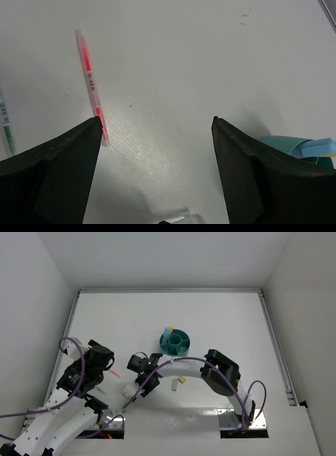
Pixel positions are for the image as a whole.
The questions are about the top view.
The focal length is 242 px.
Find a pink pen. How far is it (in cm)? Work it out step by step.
Pixel: (92, 87)
Edge pixels: (78, 30), (106, 145)
Size in pixels = √((106 − 78)² + (145 − 30)²) = 118 px
True size ≈ 15.3 cm
Distance from the camera = focal length × true size ÷ size in pixels = 242 × 15.3 ÷ 118 = 31.4 cm
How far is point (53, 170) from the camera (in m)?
0.088
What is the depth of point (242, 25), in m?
0.436
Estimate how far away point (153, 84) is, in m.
0.351
